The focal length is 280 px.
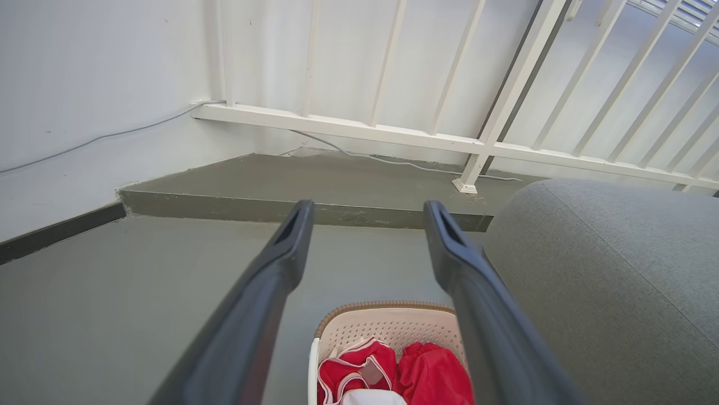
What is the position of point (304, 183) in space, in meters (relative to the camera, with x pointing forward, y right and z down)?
(0.827, -0.163, -0.032)

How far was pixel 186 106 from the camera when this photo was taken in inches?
26.26

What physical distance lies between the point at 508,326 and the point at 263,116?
76.3 centimetres

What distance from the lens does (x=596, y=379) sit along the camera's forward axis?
0.397 metres

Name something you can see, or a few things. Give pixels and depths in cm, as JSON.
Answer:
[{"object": "basket", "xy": [387, 329], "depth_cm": 49.8}]

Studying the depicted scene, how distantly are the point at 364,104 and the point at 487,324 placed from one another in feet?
3.318

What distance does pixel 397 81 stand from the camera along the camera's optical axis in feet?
3.189

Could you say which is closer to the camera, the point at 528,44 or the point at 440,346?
the point at 440,346

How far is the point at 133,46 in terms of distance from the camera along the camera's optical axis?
52.4 centimetres

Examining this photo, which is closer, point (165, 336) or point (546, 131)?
point (165, 336)

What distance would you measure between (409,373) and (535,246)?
1.120 feet

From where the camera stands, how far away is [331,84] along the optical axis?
947 mm

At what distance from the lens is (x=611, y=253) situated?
0.425 m

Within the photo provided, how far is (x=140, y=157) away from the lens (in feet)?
2.102

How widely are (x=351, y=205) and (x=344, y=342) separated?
38.7 centimetres

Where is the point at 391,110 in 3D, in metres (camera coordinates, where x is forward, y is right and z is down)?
(1.031, 0.123, -0.311)

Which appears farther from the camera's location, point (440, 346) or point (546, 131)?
point (546, 131)

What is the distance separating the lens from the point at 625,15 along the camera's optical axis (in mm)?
783
